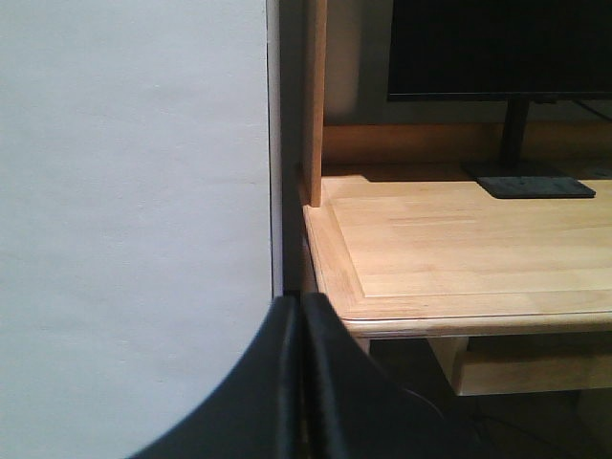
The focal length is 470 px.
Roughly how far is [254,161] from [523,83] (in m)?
0.480

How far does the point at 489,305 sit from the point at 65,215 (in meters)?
0.621

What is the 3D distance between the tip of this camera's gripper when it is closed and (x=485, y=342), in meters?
0.489

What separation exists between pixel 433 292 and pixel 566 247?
234mm

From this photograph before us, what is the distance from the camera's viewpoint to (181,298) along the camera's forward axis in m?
0.816

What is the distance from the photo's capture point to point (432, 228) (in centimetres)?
68.9

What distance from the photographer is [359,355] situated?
0.288ft

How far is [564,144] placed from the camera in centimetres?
99.4

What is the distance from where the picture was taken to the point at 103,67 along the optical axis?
0.661 metres

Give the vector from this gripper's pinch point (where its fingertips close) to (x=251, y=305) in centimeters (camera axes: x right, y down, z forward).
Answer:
(-7.9, 14.0, 71.1)

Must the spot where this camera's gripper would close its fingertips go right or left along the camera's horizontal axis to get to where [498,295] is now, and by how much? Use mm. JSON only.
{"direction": "right", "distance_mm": 225}

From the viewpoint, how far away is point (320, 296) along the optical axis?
0.117 meters

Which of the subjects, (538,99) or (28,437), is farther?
(28,437)

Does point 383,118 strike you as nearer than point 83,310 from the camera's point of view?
No

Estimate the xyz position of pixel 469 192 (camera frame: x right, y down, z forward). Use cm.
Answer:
(29.9, -2.8, 82.4)

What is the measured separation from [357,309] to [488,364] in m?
0.163

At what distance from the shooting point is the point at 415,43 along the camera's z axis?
0.771 m

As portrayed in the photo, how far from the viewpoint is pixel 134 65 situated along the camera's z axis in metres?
0.662

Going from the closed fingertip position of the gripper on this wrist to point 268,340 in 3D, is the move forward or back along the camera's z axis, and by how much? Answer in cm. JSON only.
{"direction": "back", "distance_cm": 2.8}

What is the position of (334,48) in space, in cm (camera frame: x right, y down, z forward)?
(7.7, -32.5, 96.1)

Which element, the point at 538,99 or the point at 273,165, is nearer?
the point at 273,165

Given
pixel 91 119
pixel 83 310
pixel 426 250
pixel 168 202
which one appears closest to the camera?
pixel 426 250

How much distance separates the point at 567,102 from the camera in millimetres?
1011

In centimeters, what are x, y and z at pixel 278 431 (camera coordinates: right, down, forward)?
(-0.2, 3.0, 6.4)

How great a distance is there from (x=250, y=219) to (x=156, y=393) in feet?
1.317

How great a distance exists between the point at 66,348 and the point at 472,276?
2.277ft

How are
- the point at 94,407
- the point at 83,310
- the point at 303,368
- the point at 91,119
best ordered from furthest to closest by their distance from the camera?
the point at 94,407 > the point at 83,310 > the point at 91,119 > the point at 303,368
